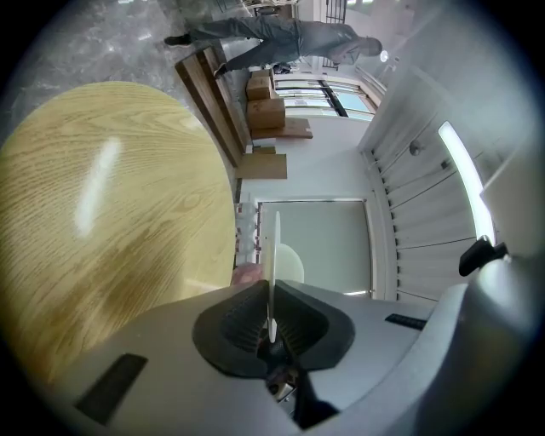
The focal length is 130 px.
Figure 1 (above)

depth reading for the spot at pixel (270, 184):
8ft
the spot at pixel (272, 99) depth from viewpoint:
6ft
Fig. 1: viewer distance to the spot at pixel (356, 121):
9ft
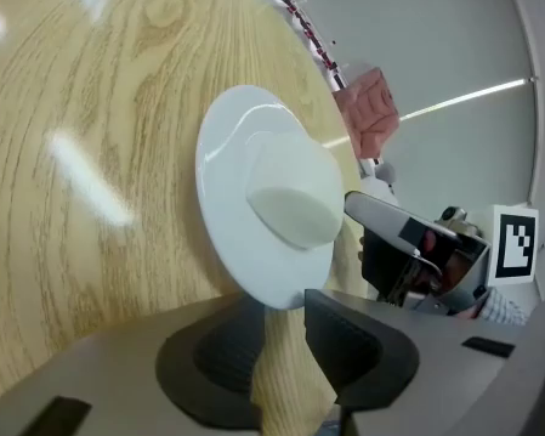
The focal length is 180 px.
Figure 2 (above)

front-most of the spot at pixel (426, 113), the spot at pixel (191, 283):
the spot at pixel (191, 283)
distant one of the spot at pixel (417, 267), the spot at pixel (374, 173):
the spot at pixel (374, 173)
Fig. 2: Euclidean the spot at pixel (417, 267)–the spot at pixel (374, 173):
7ft
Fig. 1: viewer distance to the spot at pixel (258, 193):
8ft
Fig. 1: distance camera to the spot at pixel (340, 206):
7ft
